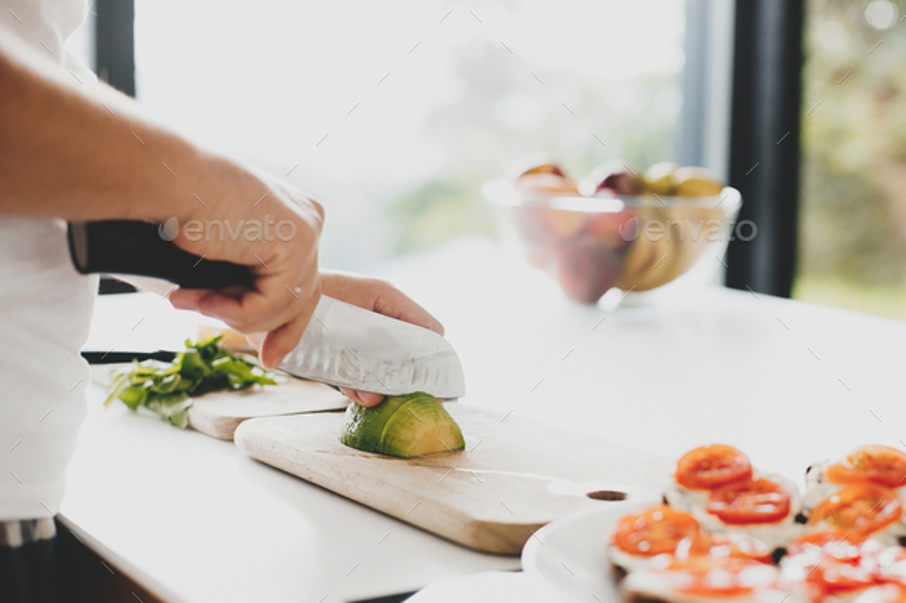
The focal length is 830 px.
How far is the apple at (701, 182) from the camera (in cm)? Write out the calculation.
Edge pixels: (673, 182), (722, 182)
Actual span ≈ 8.8 cm
Apparent span = 722 - 673 = 49 px
Distance = focal length * actual span / apparent span = 830 * 8.8 / 49 = 149.1 cm
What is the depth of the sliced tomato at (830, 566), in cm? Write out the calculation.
Edge pixels: (780, 562), (875, 563)
Actual span ≈ 5.1 cm
Apparent span = sqrt((875 - 780)^2 + (563 - 562)^2) = 95 px
Distance = focal length * actual span / apparent span = 830 * 5.1 / 95 = 44.6 cm
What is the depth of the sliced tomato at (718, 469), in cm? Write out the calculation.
Edge pixels: (674, 477), (747, 457)
Actual span ≈ 5.2 cm
Apparent span = sqrt((747 - 674)^2 + (477 - 457)^2) = 76 px
Distance = focal length * actual span / apparent span = 830 * 5.2 / 76 = 56.8 cm
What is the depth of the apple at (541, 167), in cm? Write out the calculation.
Edge pixels: (508, 174), (564, 171)
Actual span ≈ 11.0 cm
Apparent span = sqrt((564 - 508)^2 + (174 - 171)^2) = 56 px
Distance = focal length * actual span / apparent span = 830 * 11.0 / 56 = 163.0 cm
